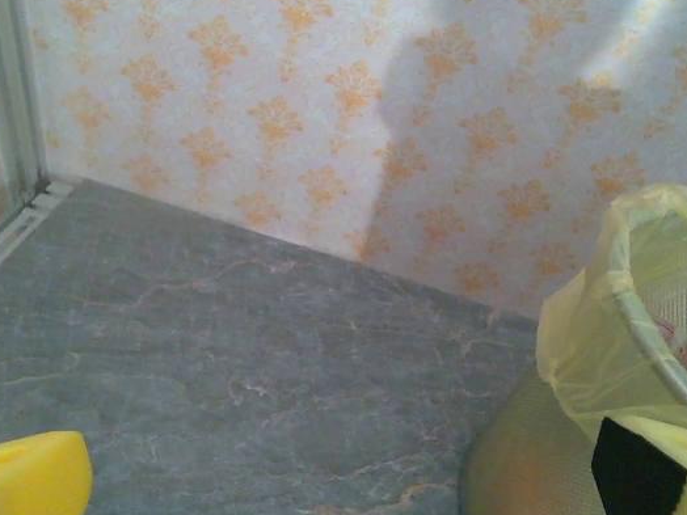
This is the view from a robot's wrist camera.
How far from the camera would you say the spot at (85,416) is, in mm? 436 millimeters
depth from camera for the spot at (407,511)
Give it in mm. 454 millimeters
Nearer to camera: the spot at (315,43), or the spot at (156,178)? the spot at (315,43)
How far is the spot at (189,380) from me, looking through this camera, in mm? 486 millimeters
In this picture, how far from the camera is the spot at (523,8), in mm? 445 millimeters
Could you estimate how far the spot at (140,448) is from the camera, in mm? 430 millimeters
